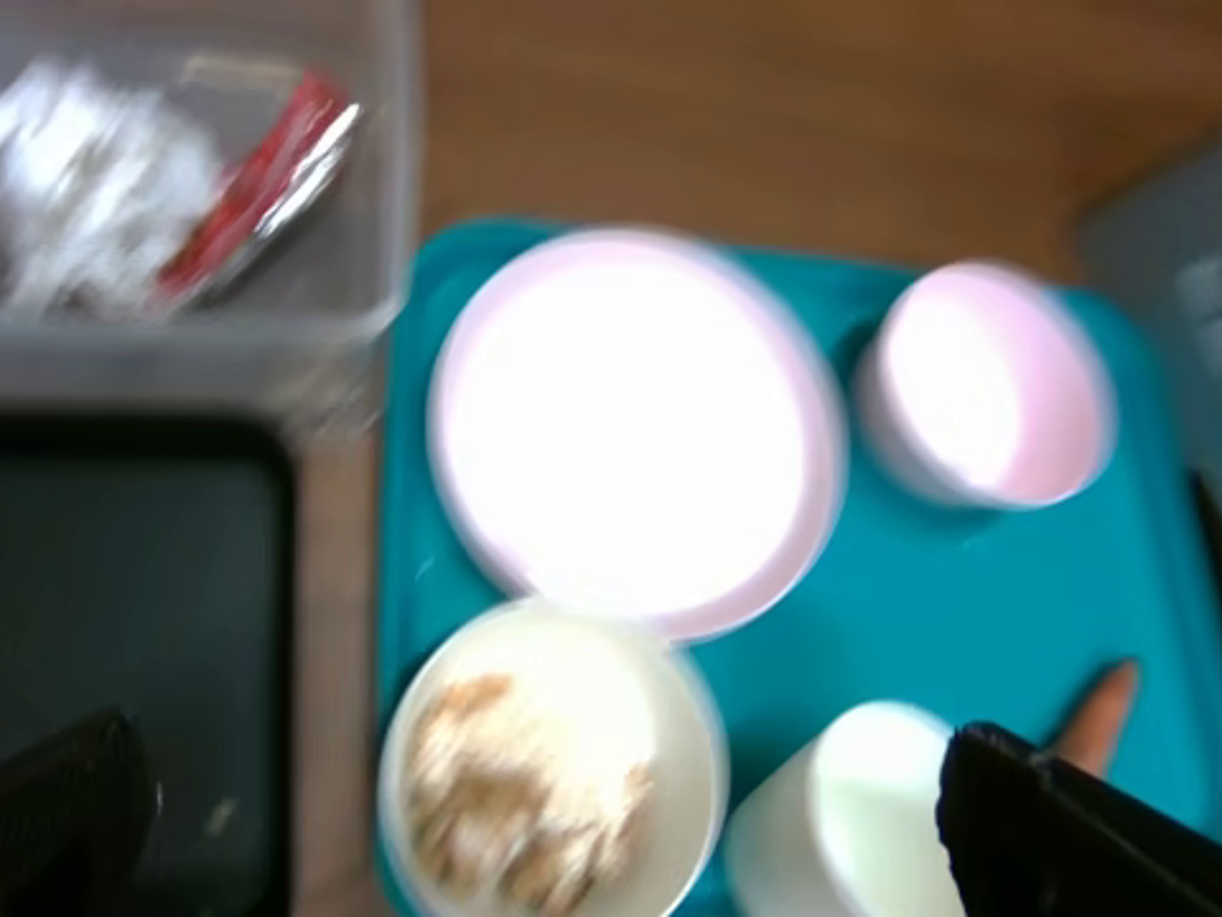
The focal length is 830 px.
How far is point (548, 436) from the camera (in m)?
0.36
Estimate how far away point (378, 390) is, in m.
0.35
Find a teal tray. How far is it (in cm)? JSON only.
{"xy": [963, 610], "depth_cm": 39.7}
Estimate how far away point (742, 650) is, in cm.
36.3
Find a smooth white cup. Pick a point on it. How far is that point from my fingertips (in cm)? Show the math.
Where the fingertips would meet: pixel (541, 754), depth ~ 9.5 cm
Smooth white cup: pixel (981, 383), depth ~ 43.1 cm
Forward = object depth - fingertip depth = 43.1 - 9.5 = 33.6 cm
Right of the fingertips ~ 22.7 cm
Down from the fingertips ~ -7.4 cm
Distance = sqrt(forward**2 + right**2 + down**2) = sqrt(33.6**2 + 22.7**2 + (-7.4)**2) = 41.2 cm
